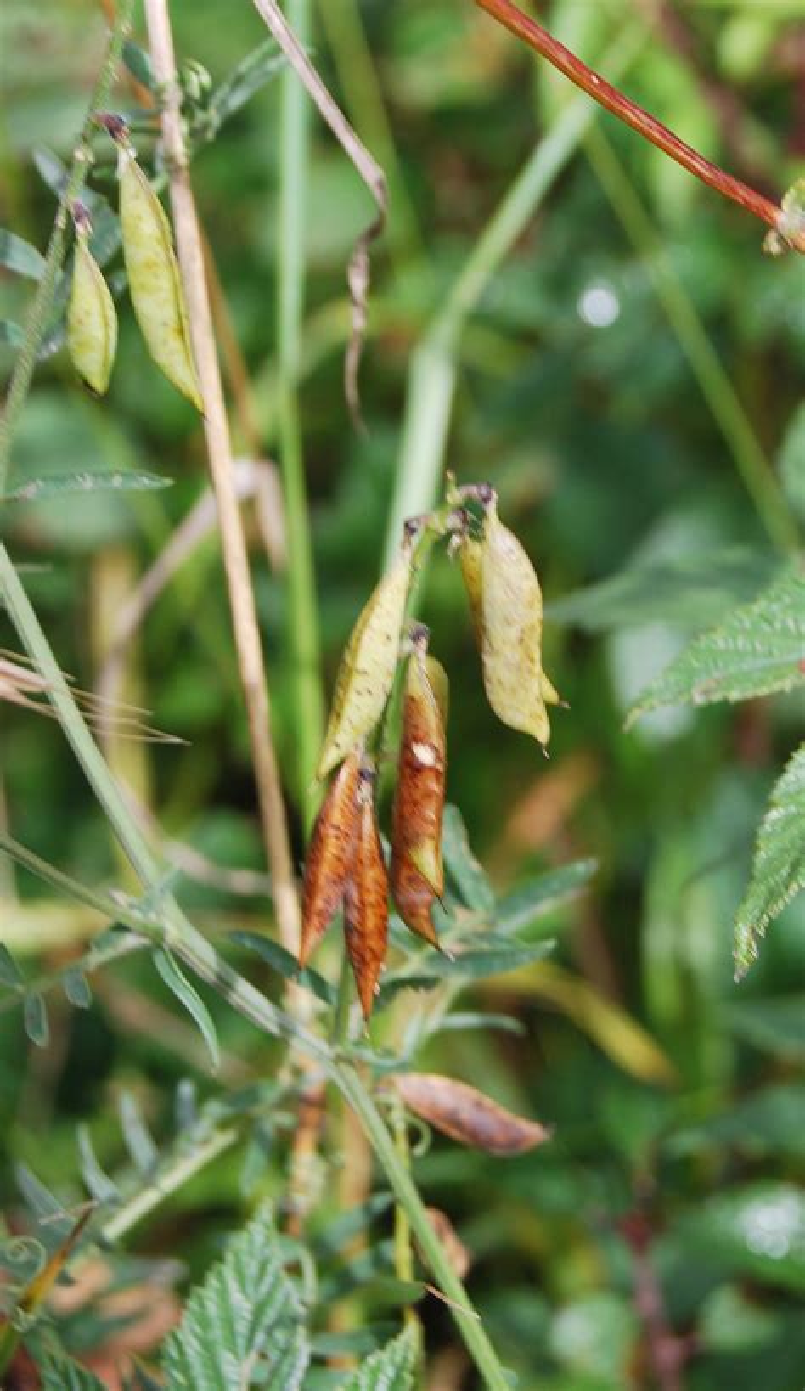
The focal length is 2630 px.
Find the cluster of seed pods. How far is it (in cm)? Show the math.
Position in the image: (422, 739)
Opposite edges: (365, 1014), (493, 489)
Span in pixels = sqrt((493 - 365)**2 + (1014 - 489)**2) = 540 px
Real span ~ 4.7 cm
Distance from the camera = focal length * real span / span in pixels = 2630 * 4.7 / 540 = 22.9 cm
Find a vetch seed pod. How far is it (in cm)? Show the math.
Position in the image: (422, 792)
Opposite edges: (415, 931), (425, 632)
Span in pixels = sqrt((425 - 415)**2 + (931 - 632)**2) = 299 px
Real span ~ 2.6 cm
Distance from the camera = focal length * real span / span in pixels = 2630 * 2.6 / 299 = 22.9 cm
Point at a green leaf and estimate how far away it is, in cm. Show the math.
Position in the image: (668, 591)
Opposite edges: (547, 615), (775, 568)
Span in pixels = sqrt((775 - 547)**2 + (615 - 568)**2) = 233 px
Real span ~ 3.0 cm
Distance from the camera = focal length * real span / span in pixels = 2630 * 3.0 / 233 = 33.9 cm
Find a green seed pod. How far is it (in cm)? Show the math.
Position in the image: (155, 277)
Opposite edges: (121, 145), (199, 410)
Span in pixels = sqrt((199 - 121)**2 + (410 - 145)**2) = 276 px
Real span ~ 2.5 cm
Distance from the camera = focal length * real span / span in pixels = 2630 * 2.5 / 276 = 23.8 cm
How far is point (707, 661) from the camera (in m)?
0.26
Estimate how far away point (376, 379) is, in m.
0.50
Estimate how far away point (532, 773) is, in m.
0.46
